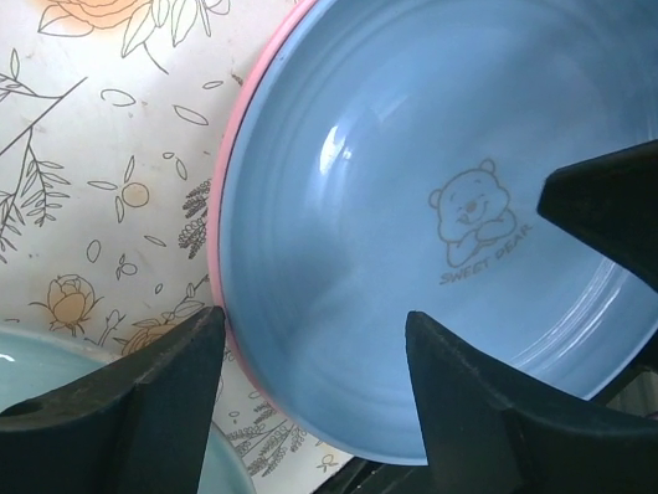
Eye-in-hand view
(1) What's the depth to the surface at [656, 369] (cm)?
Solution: 27.4 cm
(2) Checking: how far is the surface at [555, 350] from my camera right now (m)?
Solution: 0.217 m
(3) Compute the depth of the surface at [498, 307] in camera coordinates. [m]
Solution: 0.210 m
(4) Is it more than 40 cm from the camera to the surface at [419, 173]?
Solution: No
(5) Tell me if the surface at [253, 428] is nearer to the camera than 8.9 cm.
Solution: No
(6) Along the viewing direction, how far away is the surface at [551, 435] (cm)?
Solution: 5.8 cm
